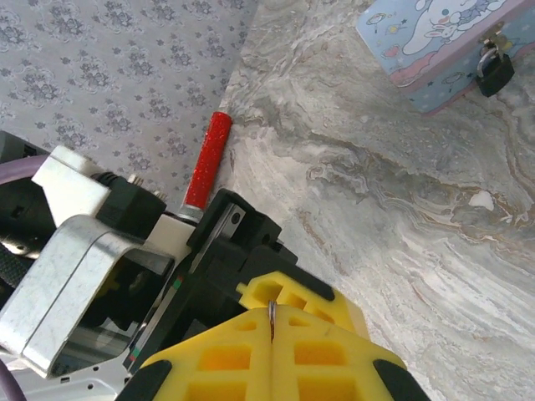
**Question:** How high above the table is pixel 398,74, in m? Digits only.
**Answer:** 0.075

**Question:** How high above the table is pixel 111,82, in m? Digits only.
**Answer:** 0.194

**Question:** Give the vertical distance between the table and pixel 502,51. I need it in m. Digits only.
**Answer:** 0.029

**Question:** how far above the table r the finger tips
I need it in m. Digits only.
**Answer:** 0.285

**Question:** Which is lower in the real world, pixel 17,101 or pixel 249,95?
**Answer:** pixel 249,95

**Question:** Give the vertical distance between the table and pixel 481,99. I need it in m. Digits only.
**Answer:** 0.000

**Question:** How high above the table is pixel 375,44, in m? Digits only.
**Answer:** 0.075

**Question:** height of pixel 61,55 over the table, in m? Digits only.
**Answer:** 0.278

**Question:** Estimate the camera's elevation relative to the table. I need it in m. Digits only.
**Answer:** 0.359

